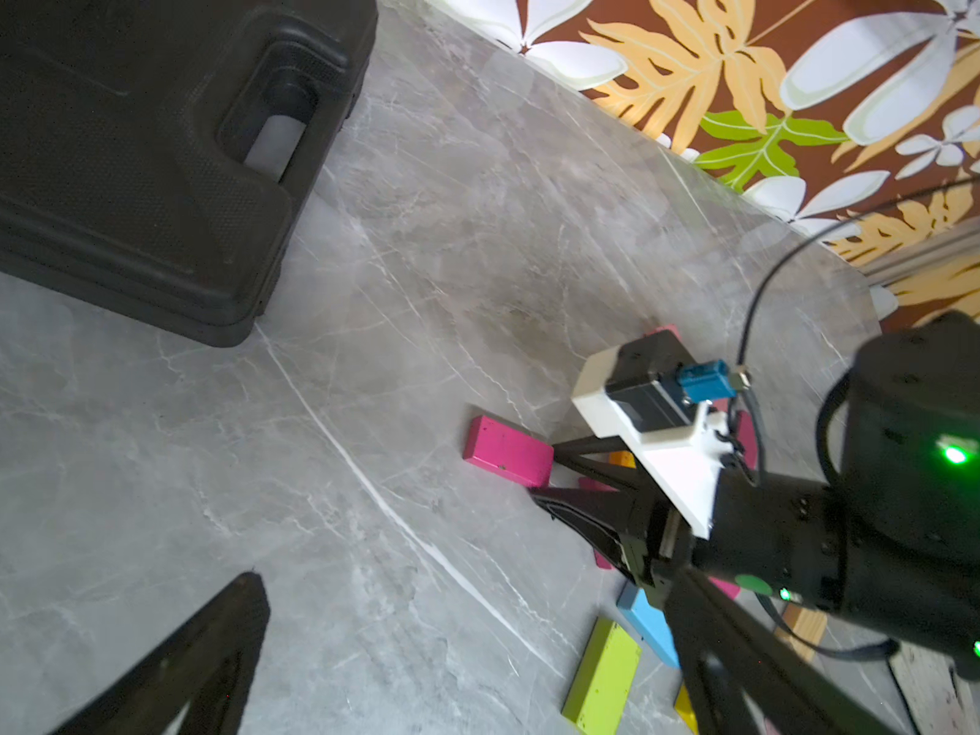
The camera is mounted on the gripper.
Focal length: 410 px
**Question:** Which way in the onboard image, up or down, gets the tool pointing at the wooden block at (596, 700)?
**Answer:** Down

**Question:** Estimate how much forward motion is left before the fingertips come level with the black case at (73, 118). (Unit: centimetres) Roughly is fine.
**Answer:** Approximately 13 cm

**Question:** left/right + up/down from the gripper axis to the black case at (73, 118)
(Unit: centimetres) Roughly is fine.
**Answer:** Left 16 cm, up 10 cm

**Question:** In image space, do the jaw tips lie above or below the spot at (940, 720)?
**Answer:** Above

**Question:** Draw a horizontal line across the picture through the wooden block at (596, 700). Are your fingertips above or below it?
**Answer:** Above

